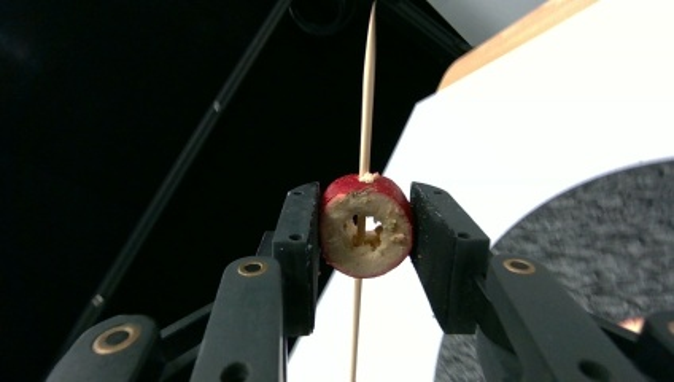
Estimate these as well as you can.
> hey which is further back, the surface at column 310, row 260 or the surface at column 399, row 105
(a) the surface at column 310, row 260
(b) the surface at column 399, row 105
b
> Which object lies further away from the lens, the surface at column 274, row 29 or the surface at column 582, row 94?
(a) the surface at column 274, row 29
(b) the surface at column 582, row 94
a
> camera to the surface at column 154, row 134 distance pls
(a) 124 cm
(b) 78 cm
a
